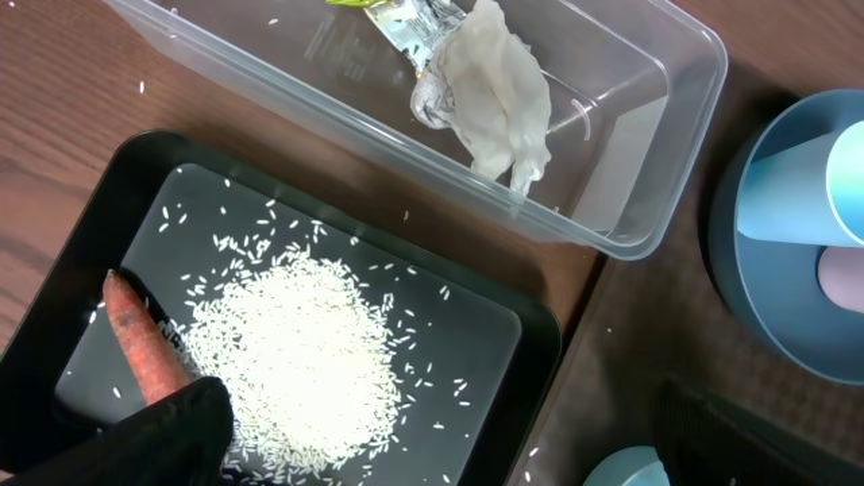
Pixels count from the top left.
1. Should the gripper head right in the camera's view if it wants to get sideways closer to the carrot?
no
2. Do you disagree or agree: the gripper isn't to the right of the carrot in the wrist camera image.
disagree
